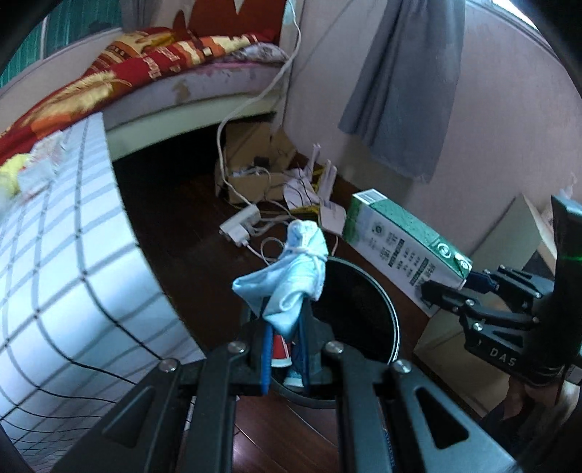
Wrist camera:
Operator: What depth does the camera see the crumpled light-blue face mask located at (291, 276) at? Use centimeters. Tell me briefly.
Robot: Roughly 11.3 cm.
Operator: How far off is the round black bin located at (393, 328) from whoever took this picture? Use centimeters. Answer in a sentence.
Robot: It's about 30.2 cm away.
Operator: distance from camera to the grey curtain located at (403, 84)? Use centimeters. Answer in a sentence.
Robot: I'd estimate 36.1 cm.
Operator: Please determine whether the spot at pixel (240, 171) is closer to the camera than the carton located at (396, 239). (Y/N)
Robot: N.
Operator: What's the 3D distance the grey curtain located at (403, 84) to the red paper cup located at (280, 351)? Use centimeters. Tell me briefly.
Robot: roughly 66.4 cm
Operator: How far does the spot at pixel (334, 412) lie from the point of view of this shot? Use centimeters. Tell me briefly.
Robot: Estimated at 40.5 cm.
Operator: Compared with the red paper cup located at (280, 351), is the spot at pixel (418, 196) closer to the camera? (Y/N)
Robot: N.
Operator: Is the spot at pixel (256, 372) nearer to the camera than the spot at pixel (451, 216), or the other way round? Answer in a sentence.
Robot: Pretty sure it's the spot at pixel (256, 372).
